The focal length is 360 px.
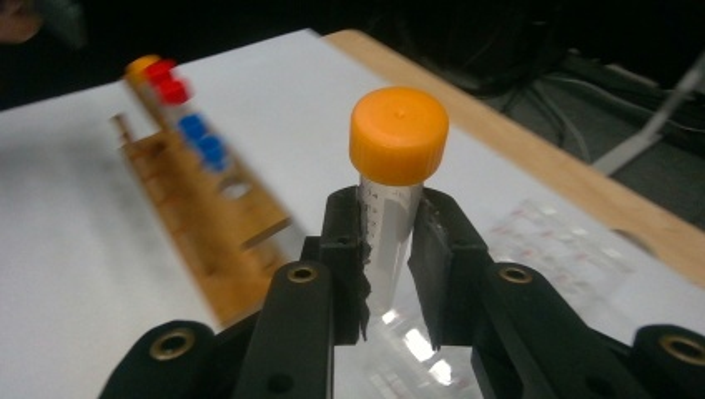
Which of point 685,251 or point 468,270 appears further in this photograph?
point 685,251

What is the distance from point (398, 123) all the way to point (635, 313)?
0.333 meters

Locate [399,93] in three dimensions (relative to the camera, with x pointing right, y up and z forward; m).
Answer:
(0.009, 0.019, 0.066)

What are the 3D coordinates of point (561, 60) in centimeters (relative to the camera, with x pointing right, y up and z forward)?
(106.2, 70.3, 182.2)

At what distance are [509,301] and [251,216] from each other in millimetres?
191

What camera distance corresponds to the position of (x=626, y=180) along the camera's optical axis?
52.02 inches

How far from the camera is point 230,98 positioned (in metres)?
0.469

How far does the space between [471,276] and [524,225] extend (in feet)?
0.674

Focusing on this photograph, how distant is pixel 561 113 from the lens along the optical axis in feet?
5.176

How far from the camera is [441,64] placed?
63.00 inches

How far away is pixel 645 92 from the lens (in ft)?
5.592

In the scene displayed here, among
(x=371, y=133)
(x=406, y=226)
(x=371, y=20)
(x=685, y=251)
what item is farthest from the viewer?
(x=371, y=20)

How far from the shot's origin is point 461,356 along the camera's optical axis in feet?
0.630

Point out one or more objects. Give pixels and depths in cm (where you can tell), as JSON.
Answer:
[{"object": "wooden rack", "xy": [190, 190]}, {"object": "orange cap", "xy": [396, 140], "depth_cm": 5.9}]

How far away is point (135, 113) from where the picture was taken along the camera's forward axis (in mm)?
440

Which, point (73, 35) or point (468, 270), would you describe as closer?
point (468, 270)

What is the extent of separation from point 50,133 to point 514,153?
547 mm

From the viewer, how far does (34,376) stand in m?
0.241
